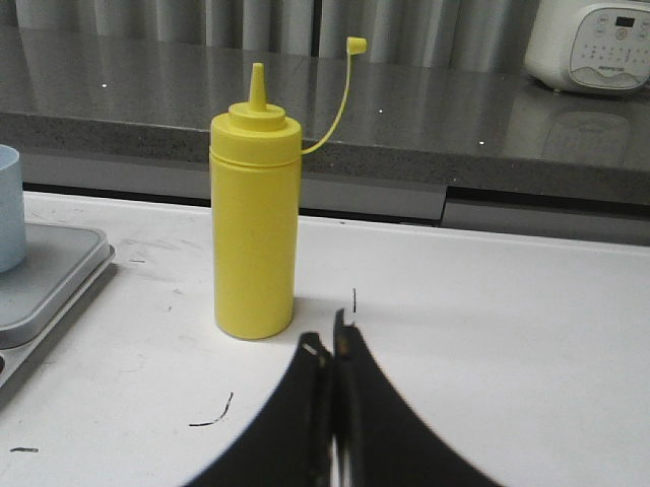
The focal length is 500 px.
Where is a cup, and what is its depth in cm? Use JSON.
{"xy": [16, 222], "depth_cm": 37.3}
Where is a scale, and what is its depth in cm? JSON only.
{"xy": [66, 258], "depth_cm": 40.5}
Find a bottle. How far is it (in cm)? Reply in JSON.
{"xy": [256, 141], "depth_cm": 31.3}
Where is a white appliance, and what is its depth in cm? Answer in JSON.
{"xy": [587, 46], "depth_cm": 82.6}
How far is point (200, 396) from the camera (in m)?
0.34
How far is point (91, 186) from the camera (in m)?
0.60
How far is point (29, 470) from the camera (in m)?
0.28
